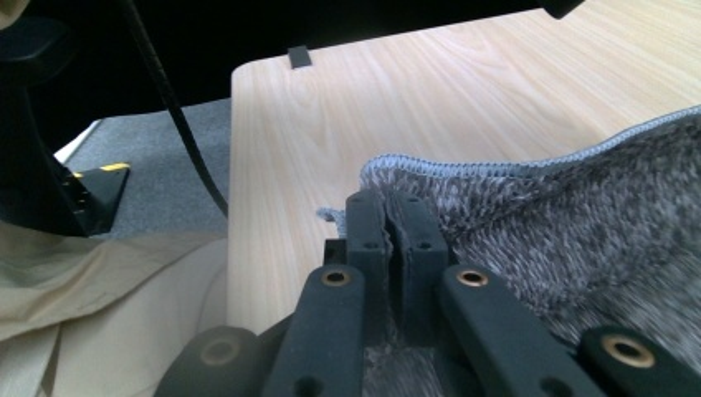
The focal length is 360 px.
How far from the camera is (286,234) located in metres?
0.22

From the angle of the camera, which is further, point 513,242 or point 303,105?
point 303,105

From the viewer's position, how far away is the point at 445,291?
7.0cm

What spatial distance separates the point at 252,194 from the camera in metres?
0.25

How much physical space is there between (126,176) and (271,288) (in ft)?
4.41

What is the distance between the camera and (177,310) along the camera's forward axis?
0.25m

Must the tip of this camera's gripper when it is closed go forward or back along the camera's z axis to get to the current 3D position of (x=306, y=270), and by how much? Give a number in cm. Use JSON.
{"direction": "forward", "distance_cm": 9.0}

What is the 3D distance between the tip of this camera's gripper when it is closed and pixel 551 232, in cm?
10.7

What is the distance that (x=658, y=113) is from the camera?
0.27 metres

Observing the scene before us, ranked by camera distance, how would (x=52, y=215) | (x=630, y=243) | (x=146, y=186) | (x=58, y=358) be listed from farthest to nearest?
(x=146, y=186) > (x=52, y=215) > (x=58, y=358) > (x=630, y=243)

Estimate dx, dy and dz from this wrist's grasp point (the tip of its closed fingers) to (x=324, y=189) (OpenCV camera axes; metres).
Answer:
(-0.026, -0.012, 0.133)

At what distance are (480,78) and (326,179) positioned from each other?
7.06 inches

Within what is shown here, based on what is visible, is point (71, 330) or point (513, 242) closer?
point (513, 242)

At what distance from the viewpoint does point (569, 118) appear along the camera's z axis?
0.27 metres

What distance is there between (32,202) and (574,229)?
45.9 cm

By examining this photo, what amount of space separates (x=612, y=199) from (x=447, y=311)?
0.497ft

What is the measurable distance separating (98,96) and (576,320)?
4.731ft

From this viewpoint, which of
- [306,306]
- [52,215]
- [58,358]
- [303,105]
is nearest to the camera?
[306,306]

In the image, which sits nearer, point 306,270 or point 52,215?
point 306,270

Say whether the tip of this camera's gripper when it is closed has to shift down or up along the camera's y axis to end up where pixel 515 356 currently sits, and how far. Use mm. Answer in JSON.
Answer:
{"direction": "down", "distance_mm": 17}

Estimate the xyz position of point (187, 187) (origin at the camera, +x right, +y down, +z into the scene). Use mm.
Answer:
(-557, -35, 1231)

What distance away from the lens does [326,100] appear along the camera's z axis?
323mm

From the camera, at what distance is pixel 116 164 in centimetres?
134.5

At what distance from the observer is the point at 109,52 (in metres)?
1.10

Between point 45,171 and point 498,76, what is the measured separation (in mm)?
436

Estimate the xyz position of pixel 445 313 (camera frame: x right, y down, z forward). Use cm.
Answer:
(1.9, 2.2, 7.0)

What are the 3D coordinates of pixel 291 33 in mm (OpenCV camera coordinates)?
(-168, -474, 1034)
